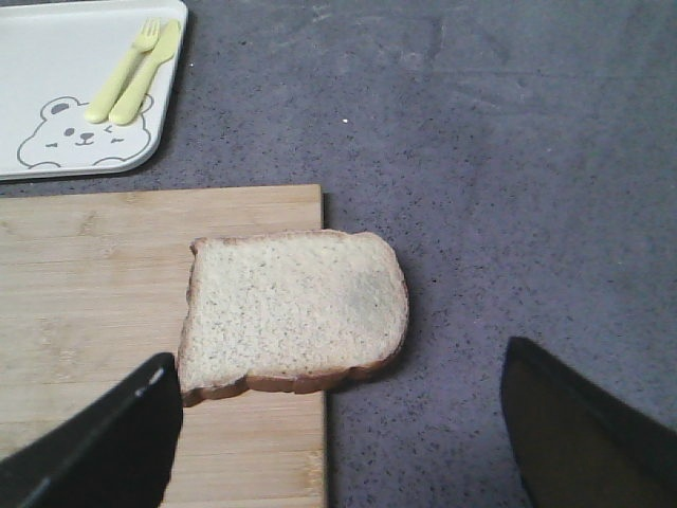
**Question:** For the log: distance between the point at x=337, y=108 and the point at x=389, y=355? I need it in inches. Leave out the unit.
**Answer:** 10.3

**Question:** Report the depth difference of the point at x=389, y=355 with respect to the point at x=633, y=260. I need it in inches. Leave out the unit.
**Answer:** -2.5

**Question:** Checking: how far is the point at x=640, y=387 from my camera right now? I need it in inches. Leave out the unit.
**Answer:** 12.4

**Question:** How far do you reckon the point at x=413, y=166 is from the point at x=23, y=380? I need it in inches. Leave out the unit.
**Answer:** 12.4

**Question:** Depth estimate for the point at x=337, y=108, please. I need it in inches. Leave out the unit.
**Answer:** 19.0

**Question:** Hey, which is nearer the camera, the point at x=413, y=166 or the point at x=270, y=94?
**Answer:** point at x=413, y=166

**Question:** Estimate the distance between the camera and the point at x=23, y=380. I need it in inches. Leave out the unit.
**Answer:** 12.6

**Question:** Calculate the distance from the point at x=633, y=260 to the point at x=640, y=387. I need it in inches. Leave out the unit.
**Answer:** 3.7

